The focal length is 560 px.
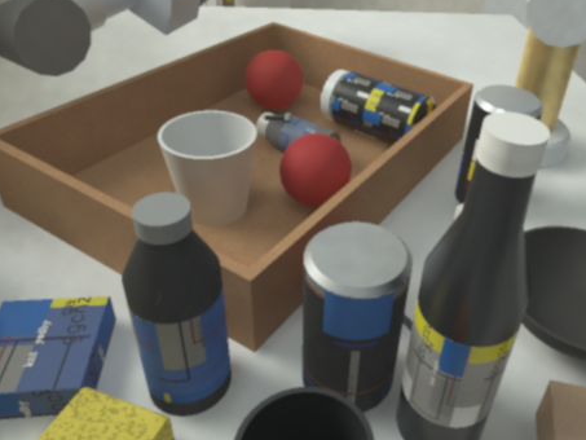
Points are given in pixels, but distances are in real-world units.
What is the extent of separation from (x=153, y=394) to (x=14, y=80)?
0.556 meters

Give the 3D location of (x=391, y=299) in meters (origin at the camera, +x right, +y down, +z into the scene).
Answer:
(0.057, 0.046, 0.323)

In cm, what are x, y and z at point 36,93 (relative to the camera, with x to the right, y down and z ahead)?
(-31.5, -15.9, 75.7)

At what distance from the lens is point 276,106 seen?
70.4 cm

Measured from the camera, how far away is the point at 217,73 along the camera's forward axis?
0.718 m

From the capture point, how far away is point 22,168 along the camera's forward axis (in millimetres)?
508

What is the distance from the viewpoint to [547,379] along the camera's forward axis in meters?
0.405

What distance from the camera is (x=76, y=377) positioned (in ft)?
1.283

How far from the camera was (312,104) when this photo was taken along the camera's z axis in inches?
29.19

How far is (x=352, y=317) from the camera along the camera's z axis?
1.068 ft

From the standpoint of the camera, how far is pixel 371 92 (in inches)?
24.87

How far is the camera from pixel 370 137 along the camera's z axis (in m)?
0.675

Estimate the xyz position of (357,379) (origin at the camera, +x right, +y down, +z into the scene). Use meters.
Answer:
(0.042, 0.102, 0.362)
